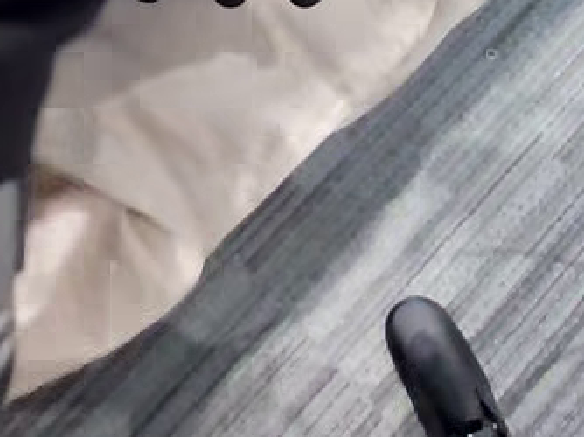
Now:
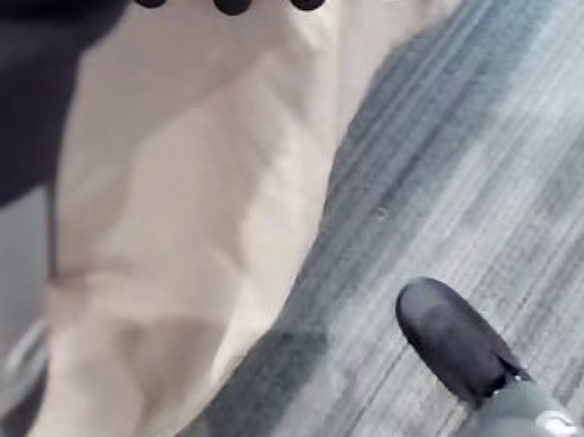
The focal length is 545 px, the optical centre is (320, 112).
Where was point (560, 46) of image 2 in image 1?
on the gripper
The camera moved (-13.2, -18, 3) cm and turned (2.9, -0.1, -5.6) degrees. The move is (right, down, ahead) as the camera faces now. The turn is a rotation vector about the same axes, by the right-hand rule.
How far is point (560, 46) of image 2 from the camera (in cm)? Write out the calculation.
In image 1: it moves with the camera, so can't triangulate
Estimated depth ≈ 5.8 cm
